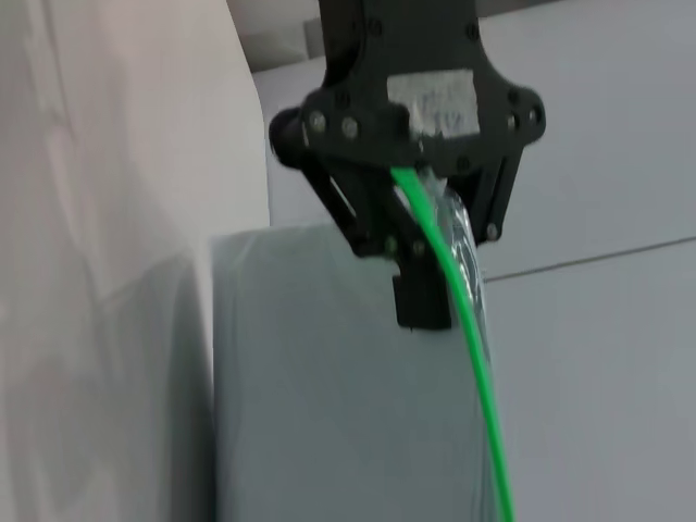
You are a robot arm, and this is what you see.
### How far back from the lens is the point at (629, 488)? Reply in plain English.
44.2 centimetres from the camera.

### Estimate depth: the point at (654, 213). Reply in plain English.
About 57.3 centimetres.

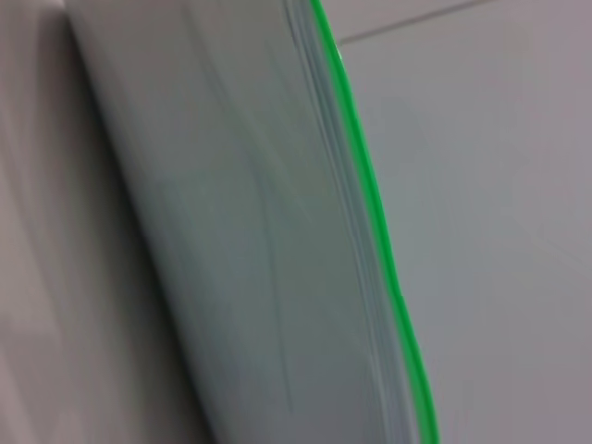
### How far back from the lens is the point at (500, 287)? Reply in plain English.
39.6 centimetres from the camera.

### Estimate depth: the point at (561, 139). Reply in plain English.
About 45.2 centimetres.

